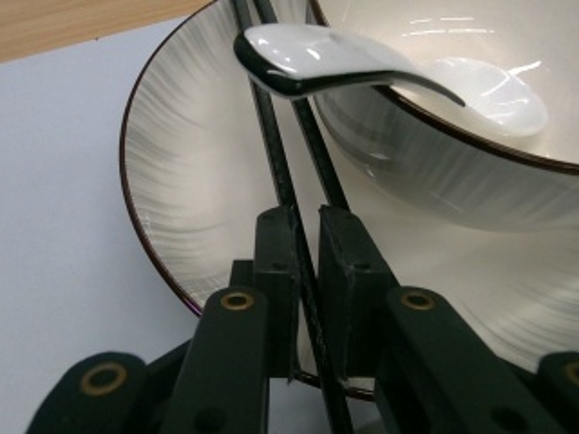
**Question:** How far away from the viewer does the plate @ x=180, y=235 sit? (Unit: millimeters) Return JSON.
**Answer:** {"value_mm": 124}

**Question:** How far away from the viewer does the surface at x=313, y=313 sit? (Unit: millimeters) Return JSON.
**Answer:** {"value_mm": 88}

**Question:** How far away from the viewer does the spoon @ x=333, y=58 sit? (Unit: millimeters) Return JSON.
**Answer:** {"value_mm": 68}

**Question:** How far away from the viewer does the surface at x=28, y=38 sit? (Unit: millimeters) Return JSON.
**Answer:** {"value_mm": 224}

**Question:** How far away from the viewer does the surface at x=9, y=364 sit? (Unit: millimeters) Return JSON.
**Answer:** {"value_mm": 123}

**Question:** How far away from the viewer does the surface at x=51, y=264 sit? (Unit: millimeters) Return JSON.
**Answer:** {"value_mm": 140}

